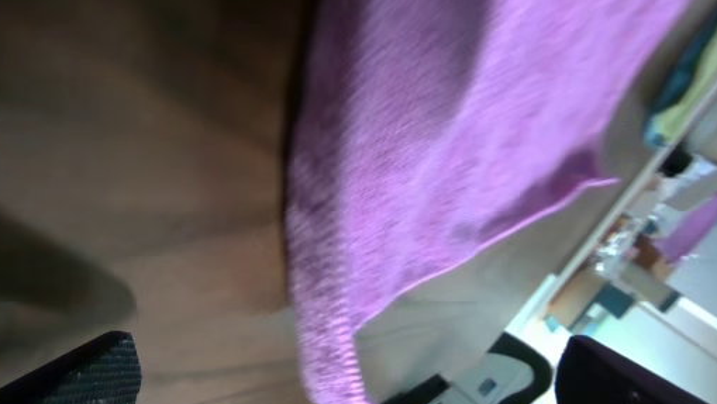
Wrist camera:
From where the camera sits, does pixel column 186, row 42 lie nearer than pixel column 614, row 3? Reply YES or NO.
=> YES
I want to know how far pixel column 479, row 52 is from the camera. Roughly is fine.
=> ~13 cm
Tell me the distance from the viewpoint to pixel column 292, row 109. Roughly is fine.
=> ~10 cm
